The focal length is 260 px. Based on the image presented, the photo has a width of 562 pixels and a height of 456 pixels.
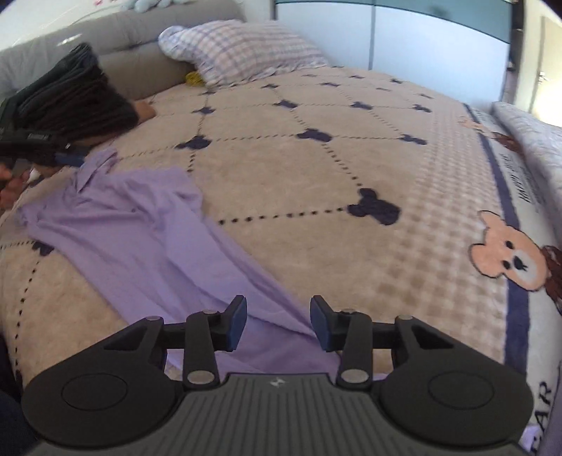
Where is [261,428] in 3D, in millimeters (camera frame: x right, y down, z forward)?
(-3, 38, 42)

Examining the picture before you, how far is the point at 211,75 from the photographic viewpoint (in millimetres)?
746

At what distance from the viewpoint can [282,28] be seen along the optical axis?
94.7 centimetres

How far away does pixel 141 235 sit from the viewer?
245 mm

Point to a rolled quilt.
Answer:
[534,140]

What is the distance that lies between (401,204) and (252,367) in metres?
0.240

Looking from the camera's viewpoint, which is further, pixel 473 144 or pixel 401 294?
pixel 473 144

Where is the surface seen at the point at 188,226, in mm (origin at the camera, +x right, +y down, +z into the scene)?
(-88, -12, 248)

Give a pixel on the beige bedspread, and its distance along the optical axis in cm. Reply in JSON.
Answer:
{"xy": [316, 168], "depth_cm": 34.1}

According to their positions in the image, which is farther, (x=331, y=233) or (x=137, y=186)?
(x=137, y=186)

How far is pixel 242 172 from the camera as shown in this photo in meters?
0.334

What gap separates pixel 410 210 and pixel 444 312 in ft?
0.440

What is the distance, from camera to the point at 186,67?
2.766ft

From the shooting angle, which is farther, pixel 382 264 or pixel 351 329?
pixel 382 264

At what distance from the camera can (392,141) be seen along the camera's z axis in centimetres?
43.3

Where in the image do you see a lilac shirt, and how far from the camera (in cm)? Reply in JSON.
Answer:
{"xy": [141, 232], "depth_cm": 25.0}

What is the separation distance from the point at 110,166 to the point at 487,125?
3.412 ft

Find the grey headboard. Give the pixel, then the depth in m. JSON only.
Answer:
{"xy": [134, 70], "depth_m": 0.685}

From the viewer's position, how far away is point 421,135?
1.537 feet

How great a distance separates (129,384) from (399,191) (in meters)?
0.333

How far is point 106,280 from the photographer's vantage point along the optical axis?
0.208 m

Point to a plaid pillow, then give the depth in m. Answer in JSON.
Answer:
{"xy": [246, 53], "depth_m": 0.752}
